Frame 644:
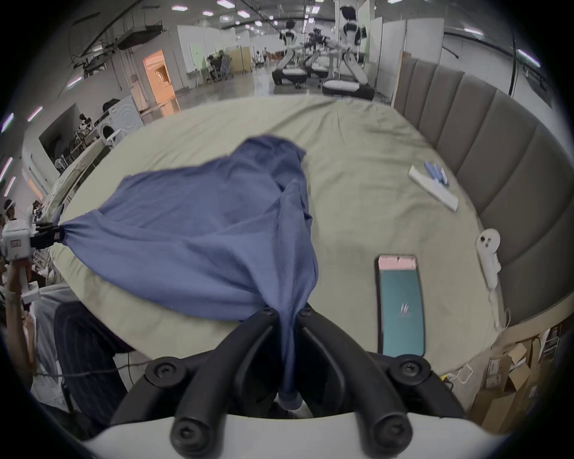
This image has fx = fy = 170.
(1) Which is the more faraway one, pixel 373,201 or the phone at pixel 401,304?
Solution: pixel 373,201
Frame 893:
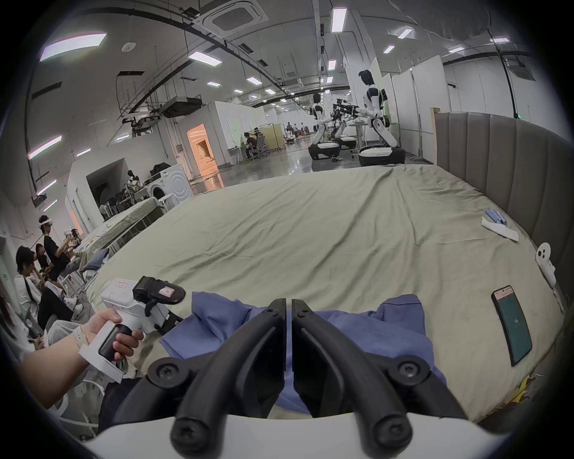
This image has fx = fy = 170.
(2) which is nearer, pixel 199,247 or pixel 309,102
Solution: pixel 199,247
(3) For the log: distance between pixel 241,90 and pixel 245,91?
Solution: 0.241 metres
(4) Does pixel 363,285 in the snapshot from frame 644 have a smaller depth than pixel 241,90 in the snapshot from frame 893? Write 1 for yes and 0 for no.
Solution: 1
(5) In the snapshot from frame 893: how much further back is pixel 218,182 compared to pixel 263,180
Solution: 3.249 metres
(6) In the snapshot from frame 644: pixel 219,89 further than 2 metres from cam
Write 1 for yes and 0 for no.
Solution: 1
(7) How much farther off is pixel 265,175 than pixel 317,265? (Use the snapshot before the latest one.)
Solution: 0.079 metres
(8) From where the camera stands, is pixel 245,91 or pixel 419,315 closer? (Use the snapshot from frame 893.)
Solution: pixel 419,315
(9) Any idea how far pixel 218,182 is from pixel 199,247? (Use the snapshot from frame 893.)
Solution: 4.377 metres
